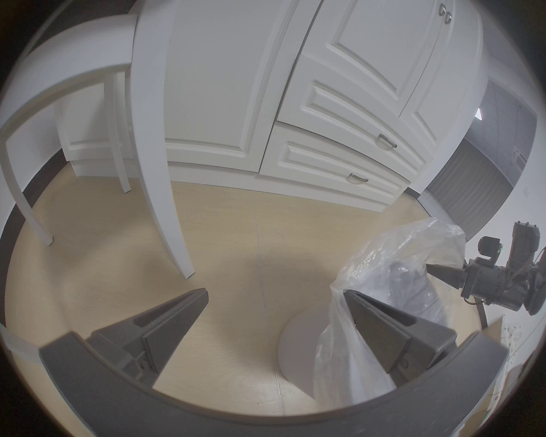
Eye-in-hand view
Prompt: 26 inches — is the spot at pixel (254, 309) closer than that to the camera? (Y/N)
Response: Y

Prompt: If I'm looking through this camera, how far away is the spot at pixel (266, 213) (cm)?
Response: 48.4 centimetres.

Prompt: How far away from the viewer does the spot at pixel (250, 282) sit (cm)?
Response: About 32.0 centimetres.

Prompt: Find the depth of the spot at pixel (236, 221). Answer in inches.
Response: The spot at pixel (236, 221) sits about 16.8 inches away.

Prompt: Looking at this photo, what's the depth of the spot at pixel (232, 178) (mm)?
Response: 486 millimetres, roughly.

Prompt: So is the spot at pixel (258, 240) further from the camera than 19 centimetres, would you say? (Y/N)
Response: Y

